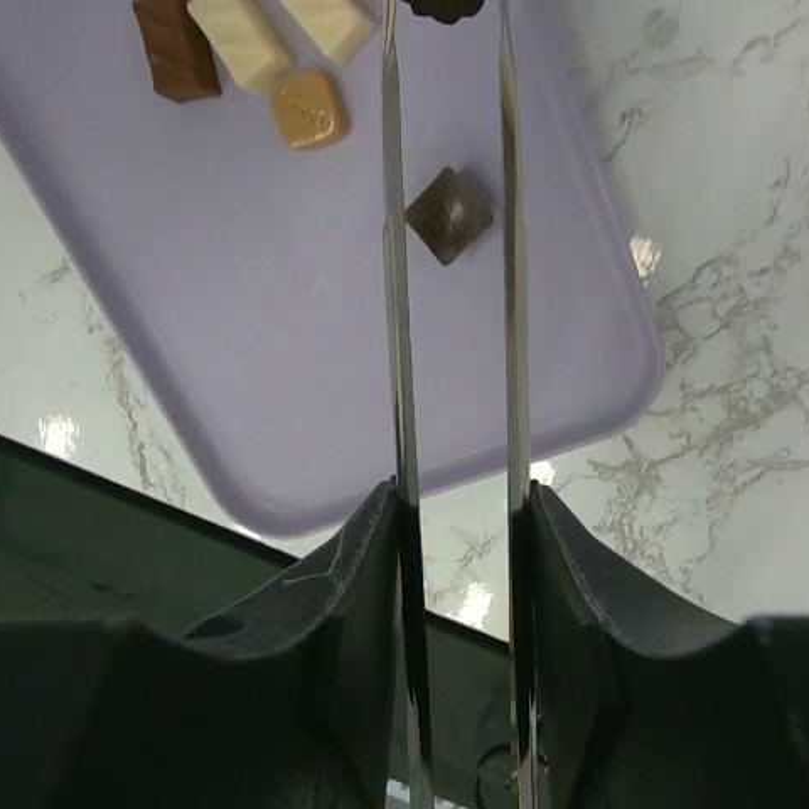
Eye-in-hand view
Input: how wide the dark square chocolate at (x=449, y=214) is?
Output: 2.6 cm.
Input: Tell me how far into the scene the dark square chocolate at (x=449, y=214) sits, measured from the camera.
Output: 24.7 cm.
